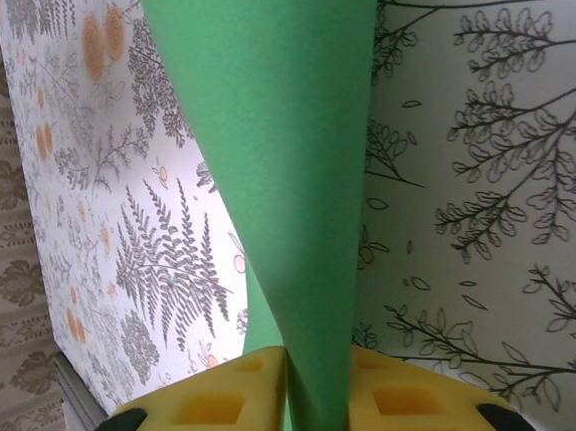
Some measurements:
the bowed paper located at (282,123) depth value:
0.072 m
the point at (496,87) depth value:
0.078 m
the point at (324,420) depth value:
0.073 m
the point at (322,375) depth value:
0.073 m
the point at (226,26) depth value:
0.076 m
